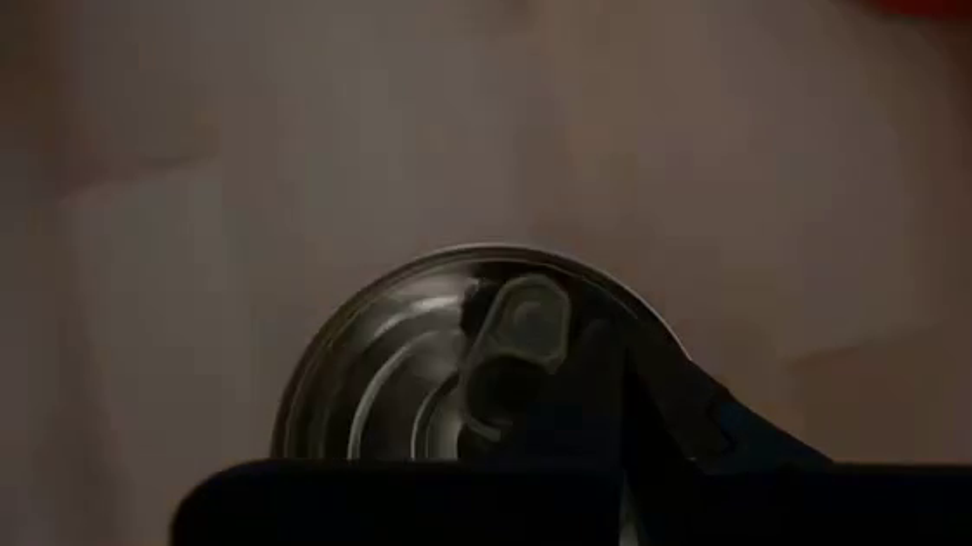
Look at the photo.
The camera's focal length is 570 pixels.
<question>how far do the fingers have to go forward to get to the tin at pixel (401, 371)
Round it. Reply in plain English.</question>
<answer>The tin at pixel (401, 371) lies ahead of the gripper tips, along the gripper axis, by 3cm.</answer>
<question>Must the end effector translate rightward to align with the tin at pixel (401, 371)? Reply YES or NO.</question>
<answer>NO</answer>
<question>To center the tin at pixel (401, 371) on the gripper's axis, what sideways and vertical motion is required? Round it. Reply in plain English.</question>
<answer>The in-plane displacement from the gripper axis to the tin at pixel (401, 371) amounts to 5cm left and 3cm down.</answer>
